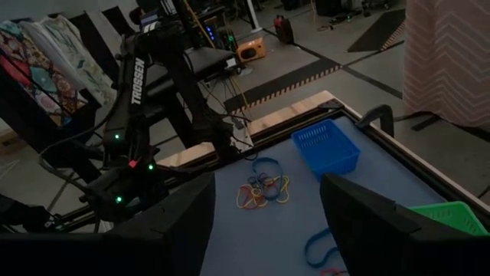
[request] tool tip to the green basket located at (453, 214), distance please
[reply] Around 421 millimeters.
